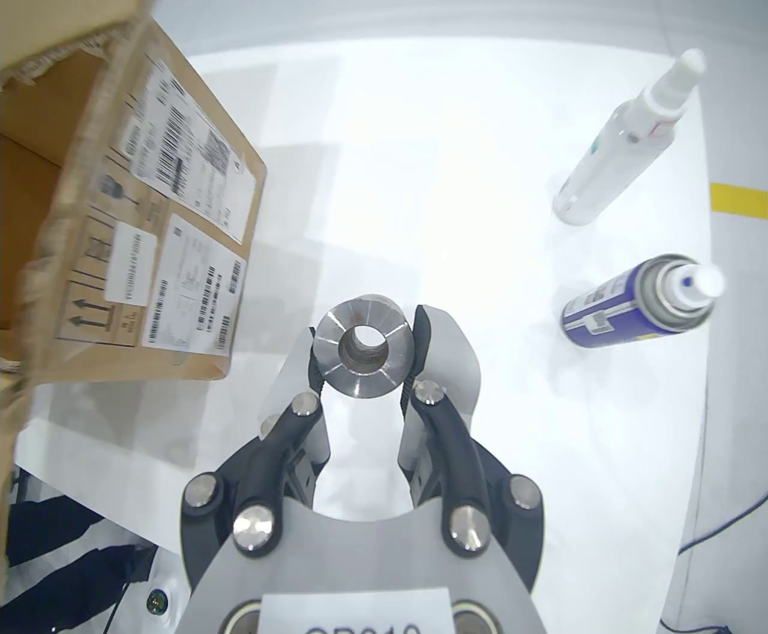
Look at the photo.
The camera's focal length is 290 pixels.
From the lens, the white bottle seen at (638, 131) is about 154 mm away.
Edge to edge, the small metal cylinder seen at (361, 370) spans 36 mm.
Looking through the camera, the blue spray can seen at (670, 293) is about 138 mm away.
